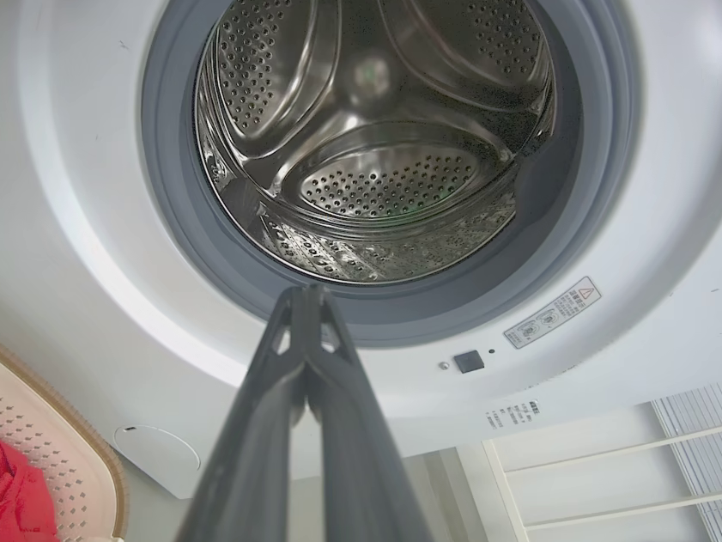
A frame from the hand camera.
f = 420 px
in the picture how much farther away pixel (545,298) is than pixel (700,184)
65 millimeters.
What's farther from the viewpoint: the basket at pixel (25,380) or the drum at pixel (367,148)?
The drum.
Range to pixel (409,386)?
432 millimeters.
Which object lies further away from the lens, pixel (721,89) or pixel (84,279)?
Pixel (84,279).
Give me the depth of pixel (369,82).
639 millimeters.
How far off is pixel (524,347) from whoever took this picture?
400 millimeters.
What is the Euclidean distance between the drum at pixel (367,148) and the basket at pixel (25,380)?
565 millimeters.
